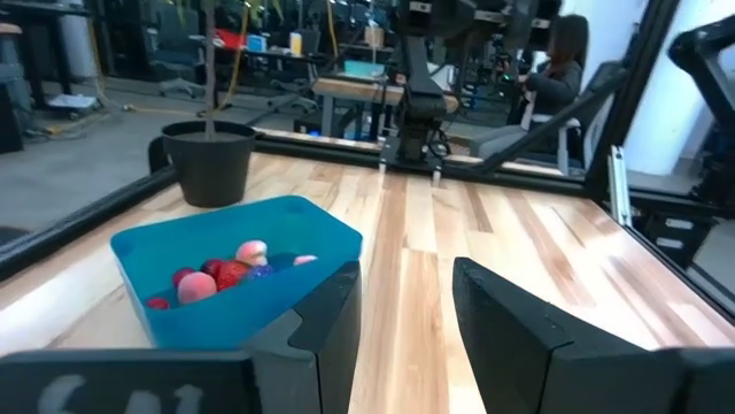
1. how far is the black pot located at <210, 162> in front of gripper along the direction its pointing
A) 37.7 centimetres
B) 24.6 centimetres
A)
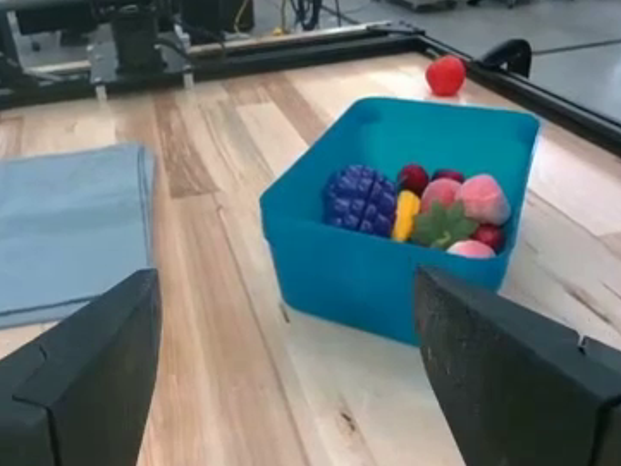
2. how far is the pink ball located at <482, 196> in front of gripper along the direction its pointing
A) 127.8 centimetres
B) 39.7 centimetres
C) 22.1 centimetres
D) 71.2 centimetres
C)
